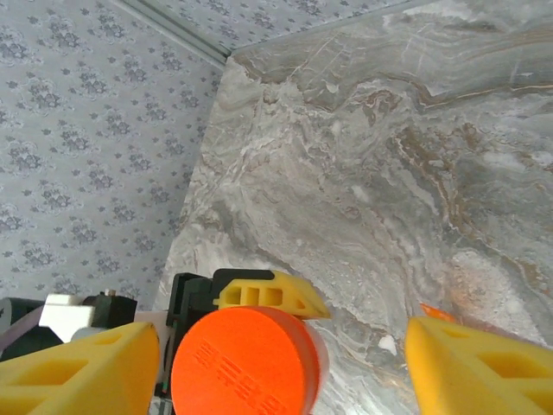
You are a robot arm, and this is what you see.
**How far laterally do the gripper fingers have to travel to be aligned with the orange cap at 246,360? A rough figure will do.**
1 cm left to line up with the orange cap at 246,360.

